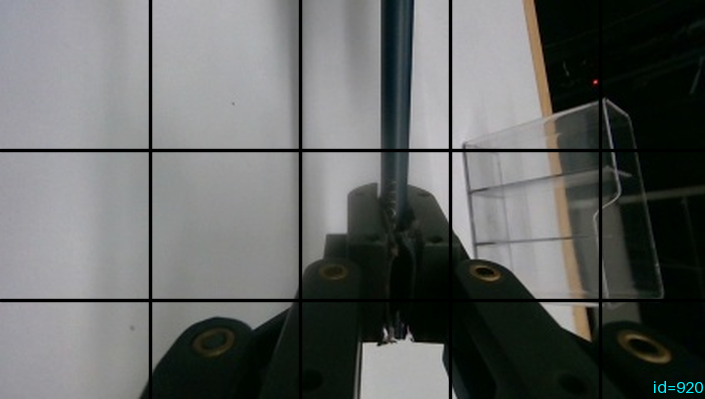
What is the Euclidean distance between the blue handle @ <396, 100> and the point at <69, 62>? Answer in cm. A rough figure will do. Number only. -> 12
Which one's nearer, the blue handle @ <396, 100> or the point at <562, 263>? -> blue handle @ <396, 100>
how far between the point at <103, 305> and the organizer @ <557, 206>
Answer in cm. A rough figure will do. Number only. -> 25
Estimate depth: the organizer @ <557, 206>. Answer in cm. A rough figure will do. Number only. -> 24
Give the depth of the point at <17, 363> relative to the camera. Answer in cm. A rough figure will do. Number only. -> 11
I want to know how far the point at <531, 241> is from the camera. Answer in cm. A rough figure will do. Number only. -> 25
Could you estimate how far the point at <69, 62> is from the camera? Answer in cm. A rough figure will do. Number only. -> 13
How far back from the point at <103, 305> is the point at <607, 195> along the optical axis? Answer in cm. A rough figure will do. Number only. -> 9
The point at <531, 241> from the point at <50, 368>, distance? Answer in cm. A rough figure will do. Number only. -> 26
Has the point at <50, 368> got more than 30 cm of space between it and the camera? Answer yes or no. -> no
